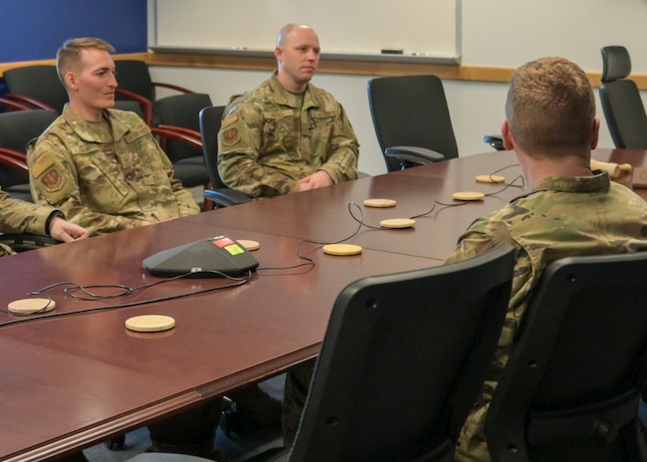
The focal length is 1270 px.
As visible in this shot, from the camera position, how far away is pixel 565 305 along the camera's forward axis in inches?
89.9

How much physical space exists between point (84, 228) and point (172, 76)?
514 centimetres

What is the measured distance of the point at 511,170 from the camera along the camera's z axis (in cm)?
488

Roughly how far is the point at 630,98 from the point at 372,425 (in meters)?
4.33

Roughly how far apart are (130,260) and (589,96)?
130 centimetres

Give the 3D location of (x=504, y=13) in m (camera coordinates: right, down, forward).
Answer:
(1.06, -1.28, 7.47)

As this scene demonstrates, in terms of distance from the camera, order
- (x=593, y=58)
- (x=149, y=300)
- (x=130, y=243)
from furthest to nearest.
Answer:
1. (x=593, y=58)
2. (x=130, y=243)
3. (x=149, y=300)

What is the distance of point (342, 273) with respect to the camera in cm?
311

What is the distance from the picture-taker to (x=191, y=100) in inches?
273

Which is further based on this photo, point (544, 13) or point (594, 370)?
point (544, 13)

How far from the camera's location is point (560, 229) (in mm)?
2468

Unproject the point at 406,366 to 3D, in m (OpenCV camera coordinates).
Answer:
(0.13, 0.21, 2.02)

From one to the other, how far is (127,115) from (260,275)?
164 cm

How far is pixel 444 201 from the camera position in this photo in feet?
13.8

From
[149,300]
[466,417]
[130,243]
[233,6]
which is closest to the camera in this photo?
[466,417]

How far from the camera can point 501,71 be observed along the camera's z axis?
751 centimetres

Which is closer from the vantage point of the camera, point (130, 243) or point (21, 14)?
point (130, 243)

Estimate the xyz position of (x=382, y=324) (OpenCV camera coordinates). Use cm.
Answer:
(9, 14, 190)

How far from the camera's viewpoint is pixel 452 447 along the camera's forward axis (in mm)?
2229

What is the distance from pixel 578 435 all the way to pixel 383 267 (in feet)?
2.71

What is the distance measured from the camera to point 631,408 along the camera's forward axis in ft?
8.46

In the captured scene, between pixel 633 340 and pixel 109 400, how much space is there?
1017mm

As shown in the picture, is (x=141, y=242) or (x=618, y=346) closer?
(x=618, y=346)
